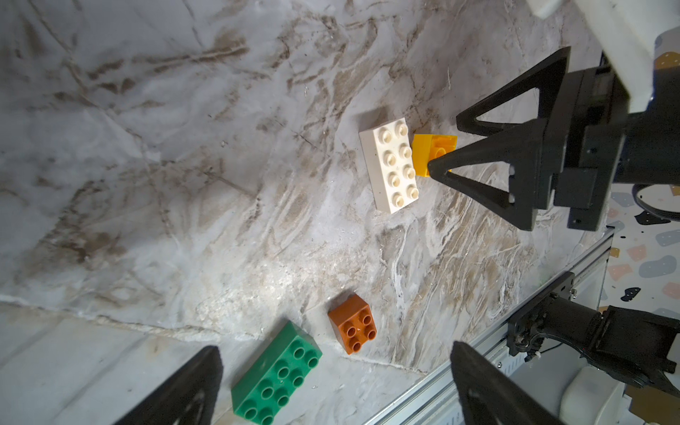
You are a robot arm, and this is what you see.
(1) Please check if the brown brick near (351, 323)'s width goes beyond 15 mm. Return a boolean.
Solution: True
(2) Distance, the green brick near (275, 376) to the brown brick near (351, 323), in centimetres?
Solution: 6.7 cm.
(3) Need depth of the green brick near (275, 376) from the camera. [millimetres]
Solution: 174 mm.
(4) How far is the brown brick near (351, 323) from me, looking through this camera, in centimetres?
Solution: 19.8 cm.
